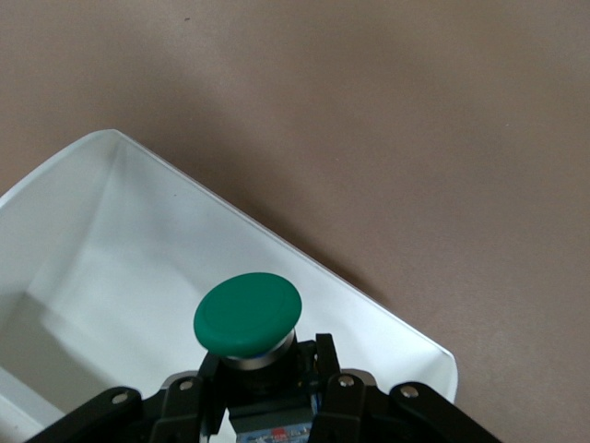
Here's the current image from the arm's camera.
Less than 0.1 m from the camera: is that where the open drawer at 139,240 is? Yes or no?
no
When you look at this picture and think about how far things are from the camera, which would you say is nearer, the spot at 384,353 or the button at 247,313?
The button at 247,313.
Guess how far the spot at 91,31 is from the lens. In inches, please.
About 13 in from the camera.
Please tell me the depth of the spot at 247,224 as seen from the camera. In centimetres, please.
The camera is 23 cm from the spot at 247,224.
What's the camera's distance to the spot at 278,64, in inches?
Looks like 12 in.
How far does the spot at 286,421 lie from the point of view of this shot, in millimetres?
That's 133 mm.
